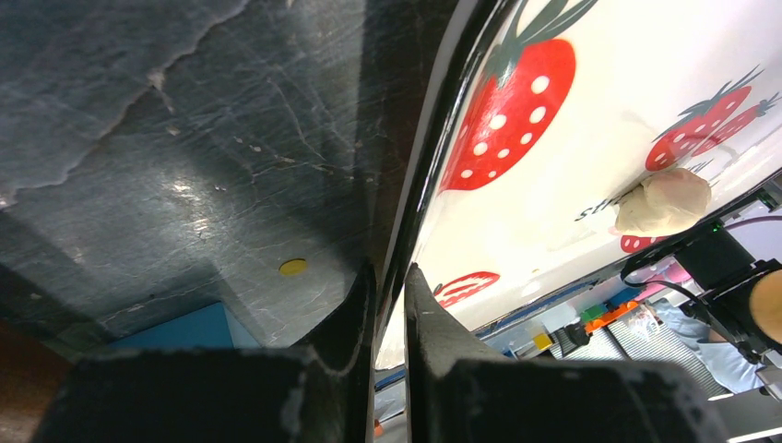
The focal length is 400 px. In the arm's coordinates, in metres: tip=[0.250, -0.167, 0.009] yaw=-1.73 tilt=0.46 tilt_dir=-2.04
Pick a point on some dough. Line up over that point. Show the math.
Dough: pixel (663, 207)
Where the gripper would land: (388, 264)
Gap right in the image ≈ 0.145 m
Gap up in the image ≈ -0.029 m, after correcting for the viewing angle (in raw pixels, the point is above the landing spot)
Image right, in the arm's axes = (cos(yaw), sin(yaw)) = (cos(-1.73), sin(-1.73)) = (-0.159, -0.987)
Image up, in the arm's axes = (-sin(yaw), cos(yaw)) = (0.987, -0.159)
Move = gap right * image right + gap up * image up = 0.145 * (-0.159, -0.987) + (-0.029) * (0.987, -0.159) = (-0.052, -0.139) m
Goal = tip + move = (0.250, -0.167) + (-0.052, -0.139) = (0.198, -0.306) m
Distance to move = sqrt((-0.052)^2 + (-0.139)^2) = 0.148 m
Lined up already (within 0.02 m)? 0.148 >= 0.02, so no
